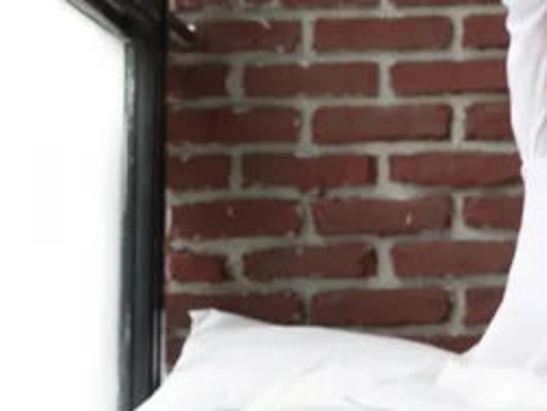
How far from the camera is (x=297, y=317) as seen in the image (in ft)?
10.3

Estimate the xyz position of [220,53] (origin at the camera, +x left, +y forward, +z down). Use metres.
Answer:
(0.10, 3.21, -0.28)

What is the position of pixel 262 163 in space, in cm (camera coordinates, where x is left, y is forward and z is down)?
(2, 317, -8)

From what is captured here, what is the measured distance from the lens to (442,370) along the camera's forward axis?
7.90ft

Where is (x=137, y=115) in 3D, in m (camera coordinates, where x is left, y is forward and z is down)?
(0.24, 3.09, -0.16)

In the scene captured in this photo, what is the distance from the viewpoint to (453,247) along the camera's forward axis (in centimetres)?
309

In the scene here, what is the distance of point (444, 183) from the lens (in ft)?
10.2

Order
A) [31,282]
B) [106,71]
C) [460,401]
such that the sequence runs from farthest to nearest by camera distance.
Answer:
[106,71] > [31,282] > [460,401]

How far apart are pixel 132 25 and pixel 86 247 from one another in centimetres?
43

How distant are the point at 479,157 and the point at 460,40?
0.22m

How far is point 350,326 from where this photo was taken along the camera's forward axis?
3.11 metres

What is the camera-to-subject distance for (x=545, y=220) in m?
2.80

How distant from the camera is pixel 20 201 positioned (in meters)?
2.44

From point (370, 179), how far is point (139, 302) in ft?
1.56

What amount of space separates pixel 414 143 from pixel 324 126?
17 cm

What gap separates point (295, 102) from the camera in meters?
3.17

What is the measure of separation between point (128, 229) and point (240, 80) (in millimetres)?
364

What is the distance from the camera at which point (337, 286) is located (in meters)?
3.13

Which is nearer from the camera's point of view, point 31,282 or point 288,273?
point 31,282

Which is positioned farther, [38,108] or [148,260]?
[148,260]

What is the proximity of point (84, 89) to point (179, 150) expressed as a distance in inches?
16.3

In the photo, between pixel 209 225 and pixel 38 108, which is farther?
pixel 209 225

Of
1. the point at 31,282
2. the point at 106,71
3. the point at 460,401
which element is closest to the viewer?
the point at 460,401
